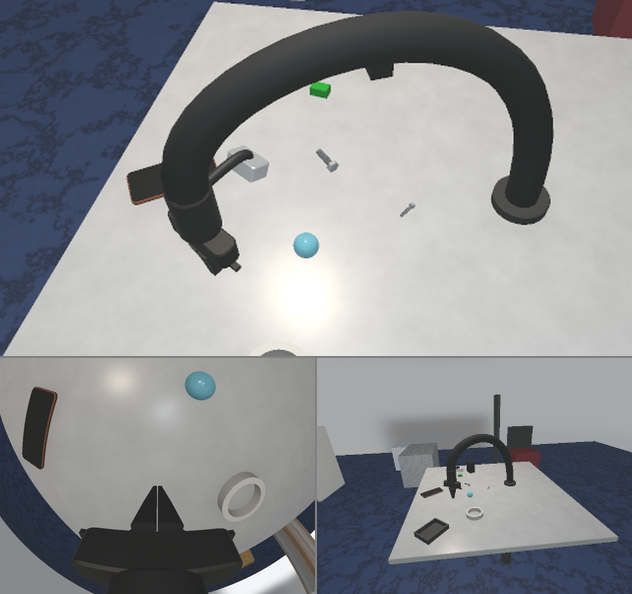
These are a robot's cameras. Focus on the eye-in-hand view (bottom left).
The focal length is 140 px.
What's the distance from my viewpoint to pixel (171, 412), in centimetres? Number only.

17.4

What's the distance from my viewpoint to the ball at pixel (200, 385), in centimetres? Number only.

12.4

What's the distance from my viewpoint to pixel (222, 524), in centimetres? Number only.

26.6

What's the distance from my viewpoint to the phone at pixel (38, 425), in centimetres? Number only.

16.5

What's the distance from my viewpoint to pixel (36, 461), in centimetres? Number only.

19.5

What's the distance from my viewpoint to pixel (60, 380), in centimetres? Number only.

14.2

